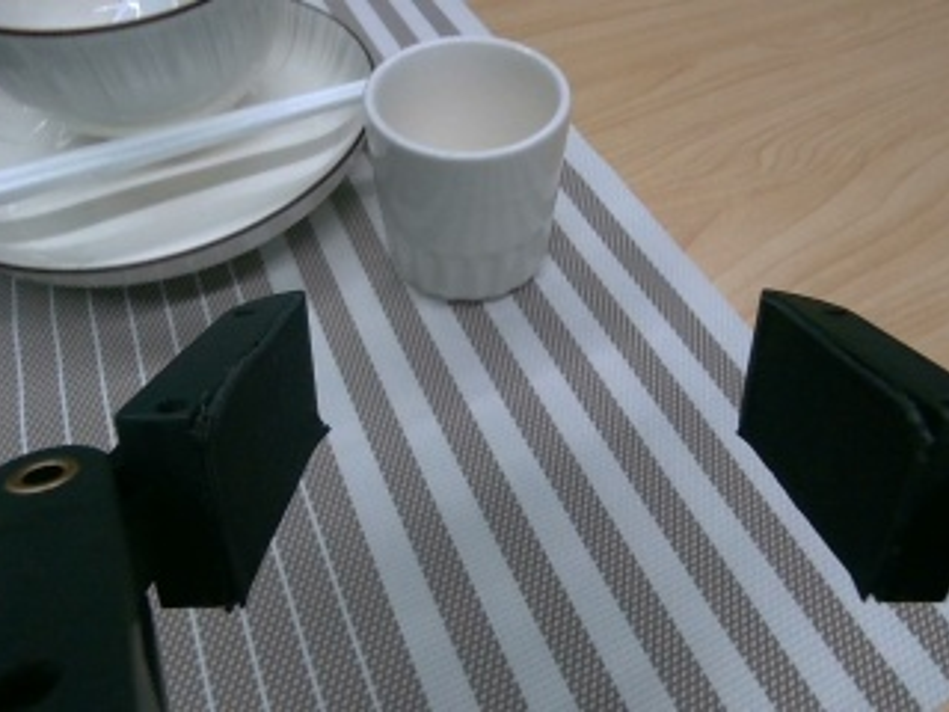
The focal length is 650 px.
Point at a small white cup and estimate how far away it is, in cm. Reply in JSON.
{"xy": [467, 96], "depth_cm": 22.9}
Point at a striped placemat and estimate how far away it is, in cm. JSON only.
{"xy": [547, 553], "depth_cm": 18.6}
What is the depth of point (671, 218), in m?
0.265
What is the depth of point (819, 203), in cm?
27.1
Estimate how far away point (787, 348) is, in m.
0.097
